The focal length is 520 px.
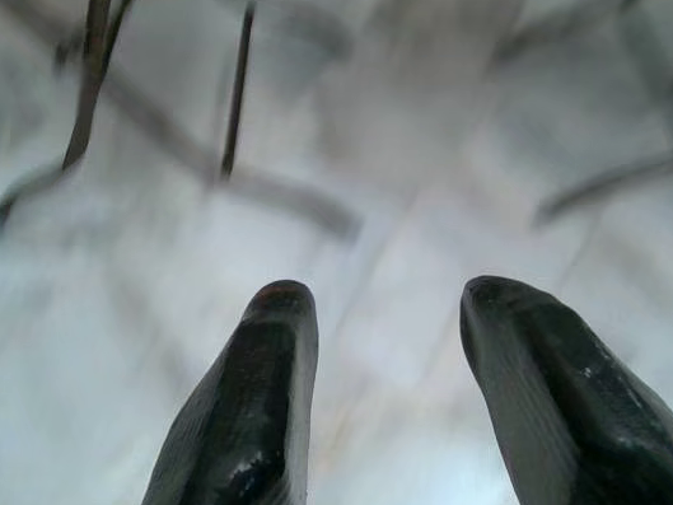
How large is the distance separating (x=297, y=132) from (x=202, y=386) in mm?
957

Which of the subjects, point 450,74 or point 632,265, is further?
point 450,74

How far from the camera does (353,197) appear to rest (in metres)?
0.906

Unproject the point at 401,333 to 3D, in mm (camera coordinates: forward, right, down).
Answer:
(789, 99, 126)

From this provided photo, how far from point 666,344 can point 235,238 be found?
715 mm

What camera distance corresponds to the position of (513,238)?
2.812 ft

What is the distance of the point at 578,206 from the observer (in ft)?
2.894

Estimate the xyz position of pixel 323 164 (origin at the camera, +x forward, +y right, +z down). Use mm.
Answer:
(945, -25, -162)

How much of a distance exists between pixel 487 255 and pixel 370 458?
1.234ft

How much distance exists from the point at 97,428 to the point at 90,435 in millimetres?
14

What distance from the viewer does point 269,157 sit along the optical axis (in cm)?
95.9

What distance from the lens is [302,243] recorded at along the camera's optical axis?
34.09 inches

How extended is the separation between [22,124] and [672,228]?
124.8 cm

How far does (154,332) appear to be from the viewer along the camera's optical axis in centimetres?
81.3

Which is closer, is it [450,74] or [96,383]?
[96,383]

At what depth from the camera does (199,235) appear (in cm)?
88.2

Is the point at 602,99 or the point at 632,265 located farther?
the point at 602,99

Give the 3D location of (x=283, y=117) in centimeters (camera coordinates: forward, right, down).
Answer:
(101.2, -10.7, -26.7)

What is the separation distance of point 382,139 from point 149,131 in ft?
1.508

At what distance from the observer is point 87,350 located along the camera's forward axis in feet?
2.660

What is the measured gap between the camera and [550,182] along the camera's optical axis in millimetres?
905
